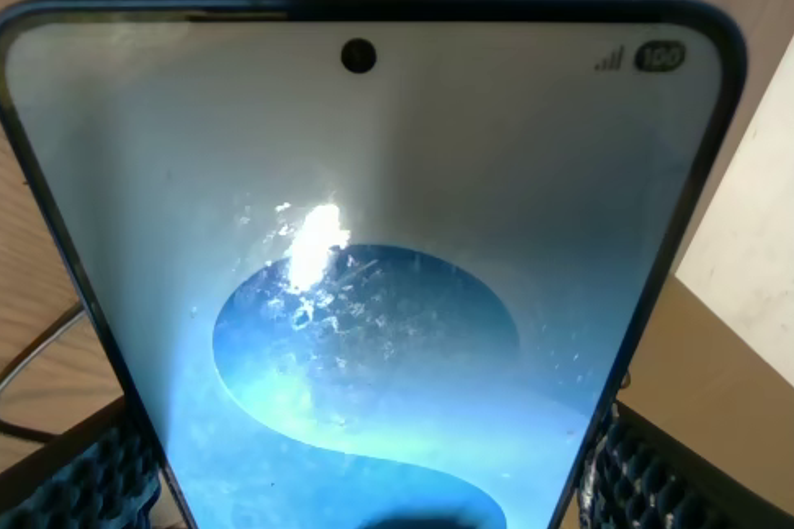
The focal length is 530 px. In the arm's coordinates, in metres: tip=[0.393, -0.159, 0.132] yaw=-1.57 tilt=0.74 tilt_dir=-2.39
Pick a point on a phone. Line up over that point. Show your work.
Phone: at (371, 271)
Going straight down, the gripper lands at: (369, 426)
Gap right in the picture ≈ 0.006 m
Gap up in the picture ≈ 0.038 m
Picture right, in the arm's axes = (cos(yaw), sin(yaw)) = (cos(-1.57), sin(-1.57)) = (0.001, -1.000)
Picture up, in the arm's axes = (-sin(yaw), cos(yaw)) = (1.000, 0.001)
Move = gap right · picture right + gap up · picture up = 0.006 · (0.001, -1.000) + 0.038 · (1.000, 0.001) = (0.038, -0.006) m
New position = tip + move = (0.393, -0.159) + (0.038, -0.006) = (0.431, -0.165) m
Distance to move = √(0.038² + (-0.006)²) = 0.038 m
Lined up to begin with (within 0.02 m)? 0.038 ≥ 0.02, so no
